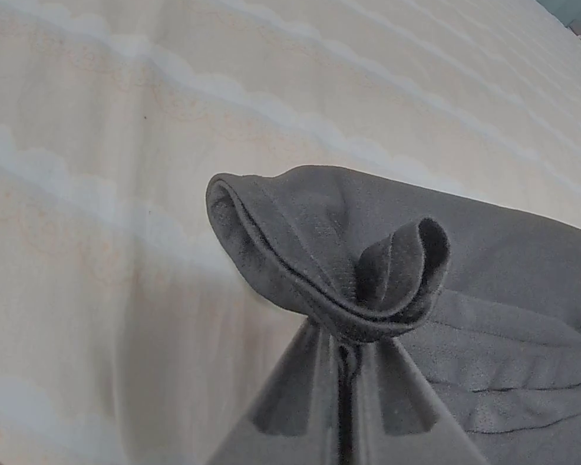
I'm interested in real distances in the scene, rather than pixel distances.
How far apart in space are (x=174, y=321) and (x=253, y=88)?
113 millimetres

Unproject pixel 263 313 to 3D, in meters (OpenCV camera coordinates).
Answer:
(-0.010, 0.030, 0.114)

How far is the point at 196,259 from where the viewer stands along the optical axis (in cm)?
11.3

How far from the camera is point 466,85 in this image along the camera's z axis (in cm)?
21.9

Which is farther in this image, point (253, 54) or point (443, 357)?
point (253, 54)

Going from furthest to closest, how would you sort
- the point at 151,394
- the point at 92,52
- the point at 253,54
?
the point at 253,54 → the point at 92,52 → the point at 151,394

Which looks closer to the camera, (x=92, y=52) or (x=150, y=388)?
(x=150, y=388)

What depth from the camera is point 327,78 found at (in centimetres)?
16.5

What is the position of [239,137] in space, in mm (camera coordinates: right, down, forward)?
(-24, -42, 135)

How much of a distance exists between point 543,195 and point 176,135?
0.269m

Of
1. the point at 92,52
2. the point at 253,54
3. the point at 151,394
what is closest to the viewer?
the point at 151,394

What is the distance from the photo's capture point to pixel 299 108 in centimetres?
15.1

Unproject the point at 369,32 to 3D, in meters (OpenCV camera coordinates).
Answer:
(0.058, -0.154, 0.198)

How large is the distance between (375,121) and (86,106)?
149mm

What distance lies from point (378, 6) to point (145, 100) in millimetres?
225

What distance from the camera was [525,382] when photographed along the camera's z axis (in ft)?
0.428

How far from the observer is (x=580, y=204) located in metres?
0.219

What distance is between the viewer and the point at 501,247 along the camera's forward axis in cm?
15.5

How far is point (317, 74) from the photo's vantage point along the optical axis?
0.536 ft

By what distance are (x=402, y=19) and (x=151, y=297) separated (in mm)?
289

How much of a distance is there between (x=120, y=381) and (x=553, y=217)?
290 millimetres

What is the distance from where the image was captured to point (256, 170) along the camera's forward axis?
0.434ft

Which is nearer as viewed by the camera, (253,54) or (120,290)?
(120,290)
